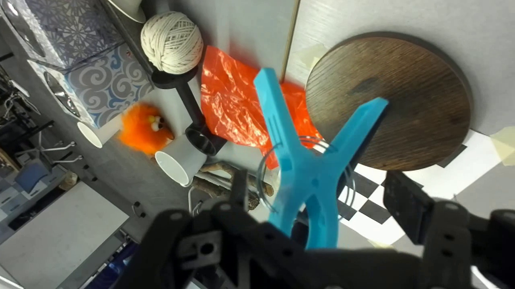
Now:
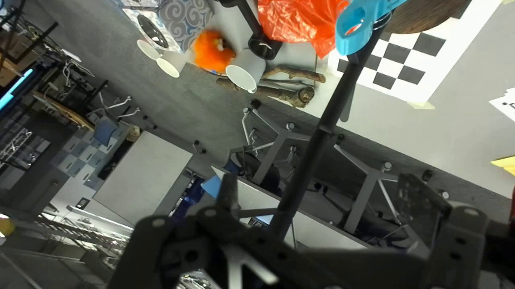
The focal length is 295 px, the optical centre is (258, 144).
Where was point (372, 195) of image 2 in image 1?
out of view
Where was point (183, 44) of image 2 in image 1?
[99, 117]
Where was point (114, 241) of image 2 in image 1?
out of view
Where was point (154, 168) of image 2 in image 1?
[80, 226]
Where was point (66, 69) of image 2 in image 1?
[10, 101]
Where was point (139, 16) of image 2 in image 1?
[46, 73]
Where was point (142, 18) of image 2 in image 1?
[50, 77]
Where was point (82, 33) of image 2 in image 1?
hidden
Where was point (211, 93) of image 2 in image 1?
hidden
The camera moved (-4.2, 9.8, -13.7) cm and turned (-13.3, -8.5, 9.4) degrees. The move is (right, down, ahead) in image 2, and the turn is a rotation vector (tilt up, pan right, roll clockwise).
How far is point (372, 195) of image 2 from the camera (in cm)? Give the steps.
Match in image 1: out of view, so can't triangulate
Estimated depth ≈ 246.8 cm
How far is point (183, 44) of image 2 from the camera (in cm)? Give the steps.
Match in image 1: (99, 117)
Lens distortion: small
With the camera's turn undone = (99, 117) rotated by (13.3, 8.5, -9.4) degrees = (139, 72)
Disparity in x = 139 - 183 = -44 px
Pixels from centre = 139 - 258 = -119 px
Depth = (focal length * move right - pixels from centre * move ahead) / disparity = (295 * (-4.2) - (-119) * (-13.7)) / (-44) = (-1239 - 1630.3) / (-44) = -2869.3 / (-44) = 65.2 cm
